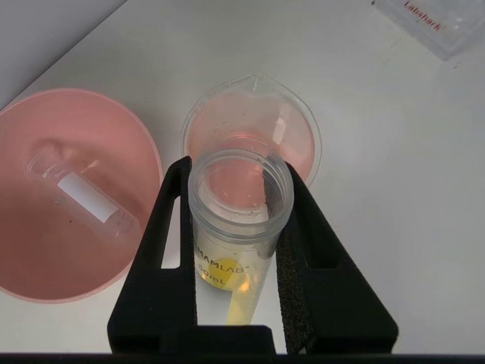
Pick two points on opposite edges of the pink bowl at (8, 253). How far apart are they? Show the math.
Real size ≈ 14.8 cm
Edge pixels: (13, 296), (94, 92)
Apparent size = √((94 - 13)² + (296 - 92)²) = 219 px
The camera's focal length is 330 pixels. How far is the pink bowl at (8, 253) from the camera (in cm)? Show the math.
Distance from the camera = focal length · real size / apparent size = 330 · 14.8 / 219 = 22.3 cm
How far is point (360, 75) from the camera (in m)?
0.300
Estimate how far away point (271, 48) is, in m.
0.313
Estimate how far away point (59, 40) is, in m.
0.311
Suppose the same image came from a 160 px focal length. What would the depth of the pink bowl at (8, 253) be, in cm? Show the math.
Distance from the camera = focal length · real size / apparent size = 160 · 14.8 / 219 = 10.8 cm
